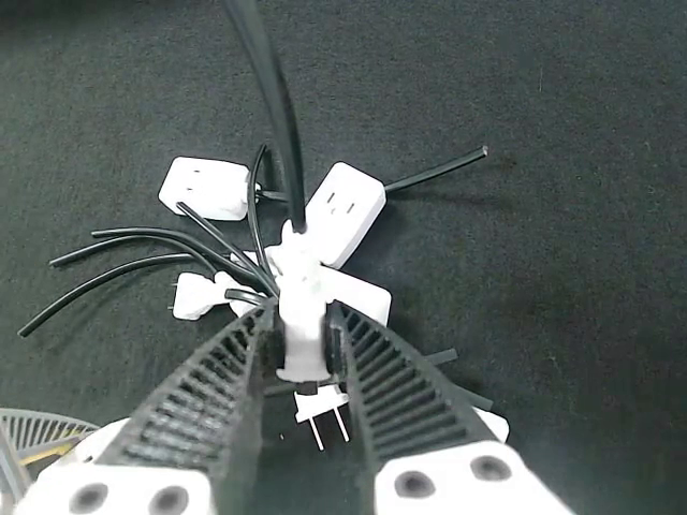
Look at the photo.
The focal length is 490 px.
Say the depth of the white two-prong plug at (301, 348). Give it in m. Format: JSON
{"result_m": 0.132}
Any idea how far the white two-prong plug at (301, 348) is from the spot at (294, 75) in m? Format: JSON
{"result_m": 0.229}
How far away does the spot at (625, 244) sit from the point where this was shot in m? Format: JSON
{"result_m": 0.221}
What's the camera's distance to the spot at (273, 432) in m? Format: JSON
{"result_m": 0.225}
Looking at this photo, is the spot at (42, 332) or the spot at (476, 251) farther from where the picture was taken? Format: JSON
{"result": "spot at (42, 332)"}
